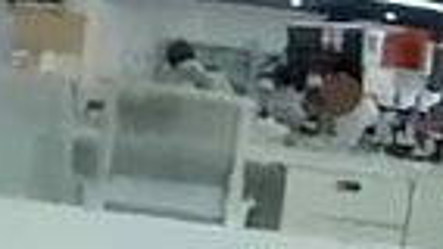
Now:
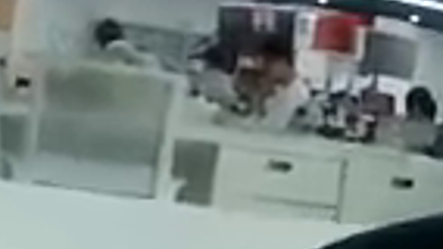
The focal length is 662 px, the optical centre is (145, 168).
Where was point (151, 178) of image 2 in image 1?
[221, 201]
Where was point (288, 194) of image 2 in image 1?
[356, 214]
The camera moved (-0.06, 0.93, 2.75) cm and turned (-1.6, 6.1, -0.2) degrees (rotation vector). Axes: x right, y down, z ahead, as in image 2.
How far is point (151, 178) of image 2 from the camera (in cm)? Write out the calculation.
In image 1: (221, 201)
Lens distortion: small
With the camera's turn undone = (221, 201) rotated by (1.6, -6.1, 0.2) degrees = (150, 182)
Shift in y = 182 - 178 = 4 px, too small to triangulate
Depth ≈ 200.6 cm
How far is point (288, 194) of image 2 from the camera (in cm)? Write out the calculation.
In image 1: (356, 214)
Lens distortion: too large to triangulate
Depth ≈ 201.0 cm
